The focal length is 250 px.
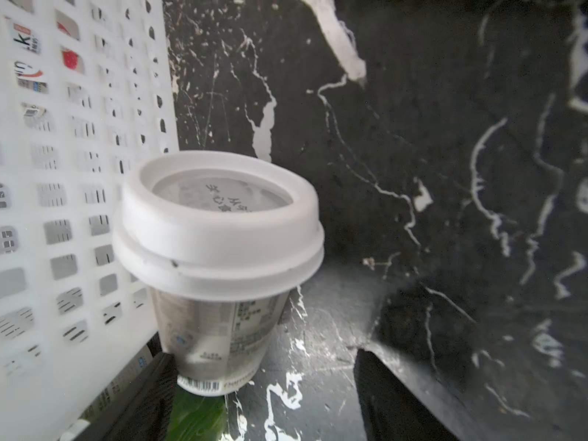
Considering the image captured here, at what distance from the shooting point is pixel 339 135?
10.7 centimetres

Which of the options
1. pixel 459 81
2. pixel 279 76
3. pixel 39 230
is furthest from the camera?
pixel 279 76

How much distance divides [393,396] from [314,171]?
0.081 meters

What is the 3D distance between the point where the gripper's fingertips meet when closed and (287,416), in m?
0.066

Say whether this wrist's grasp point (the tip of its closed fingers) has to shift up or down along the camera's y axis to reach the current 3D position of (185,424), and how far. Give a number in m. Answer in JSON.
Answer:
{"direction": "down", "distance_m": 0.057}

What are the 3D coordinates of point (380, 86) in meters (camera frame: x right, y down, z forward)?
(0.032, -0.047, 0.099)

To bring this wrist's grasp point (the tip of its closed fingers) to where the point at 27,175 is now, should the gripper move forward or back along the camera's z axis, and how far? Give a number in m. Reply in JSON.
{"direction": "back", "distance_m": 0.027}

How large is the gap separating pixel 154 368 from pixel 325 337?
76mm

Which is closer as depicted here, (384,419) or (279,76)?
(384,419)

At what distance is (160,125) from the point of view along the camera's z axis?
129 millimetres

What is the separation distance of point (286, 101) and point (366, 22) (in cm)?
4.0

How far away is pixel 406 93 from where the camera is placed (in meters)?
0.096

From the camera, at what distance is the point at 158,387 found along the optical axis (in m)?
0.071

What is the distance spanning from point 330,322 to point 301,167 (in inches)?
2.71

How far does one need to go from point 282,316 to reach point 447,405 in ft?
0.244

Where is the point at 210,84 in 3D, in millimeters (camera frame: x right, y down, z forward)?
(-46, -69, 130)

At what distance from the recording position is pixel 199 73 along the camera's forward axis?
132mm

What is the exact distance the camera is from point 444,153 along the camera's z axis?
0.094 m

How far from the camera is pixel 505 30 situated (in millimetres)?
84

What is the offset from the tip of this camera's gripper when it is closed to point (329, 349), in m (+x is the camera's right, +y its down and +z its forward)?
(0.027, 0.006, 0.027)

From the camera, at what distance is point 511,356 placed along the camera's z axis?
0.095 m

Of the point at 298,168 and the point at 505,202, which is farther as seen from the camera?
the point at 298,168

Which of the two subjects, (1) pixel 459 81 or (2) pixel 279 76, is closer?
(1) pixel 459 81

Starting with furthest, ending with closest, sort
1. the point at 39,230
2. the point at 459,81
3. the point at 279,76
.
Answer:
the point at 279,76 → the point at 459,81 → the point at 39,230

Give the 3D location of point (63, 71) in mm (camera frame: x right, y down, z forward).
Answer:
(-82, -49, 79)

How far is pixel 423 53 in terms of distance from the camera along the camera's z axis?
9.2cm

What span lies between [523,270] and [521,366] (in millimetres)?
32
